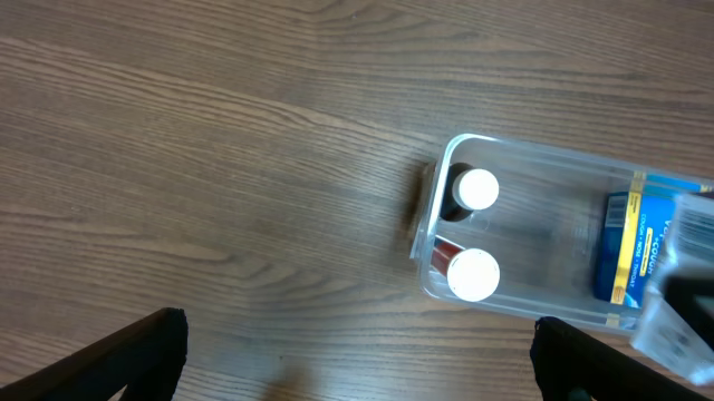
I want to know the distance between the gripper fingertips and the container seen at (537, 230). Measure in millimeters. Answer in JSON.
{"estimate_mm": 341}
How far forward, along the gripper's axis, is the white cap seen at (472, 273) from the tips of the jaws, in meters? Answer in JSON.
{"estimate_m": 0.117}
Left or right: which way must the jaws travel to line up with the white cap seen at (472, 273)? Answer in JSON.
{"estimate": "right"}
